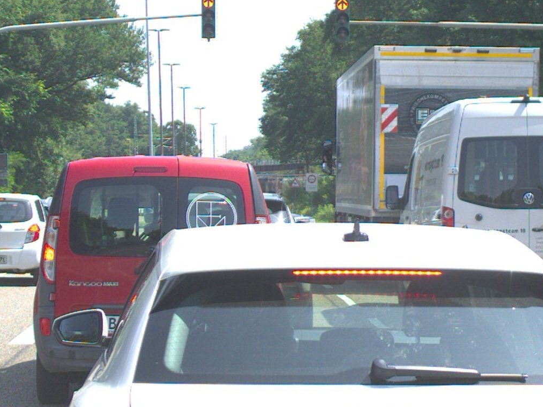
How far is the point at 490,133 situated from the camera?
2085 centimetres

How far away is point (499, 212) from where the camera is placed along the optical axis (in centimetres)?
2078

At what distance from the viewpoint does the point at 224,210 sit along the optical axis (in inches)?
499

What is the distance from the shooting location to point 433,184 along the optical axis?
24.0 metres

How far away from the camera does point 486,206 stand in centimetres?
2079

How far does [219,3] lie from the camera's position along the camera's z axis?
47.3 m

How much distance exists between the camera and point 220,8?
47249 mm

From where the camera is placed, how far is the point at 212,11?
47478 millimetres
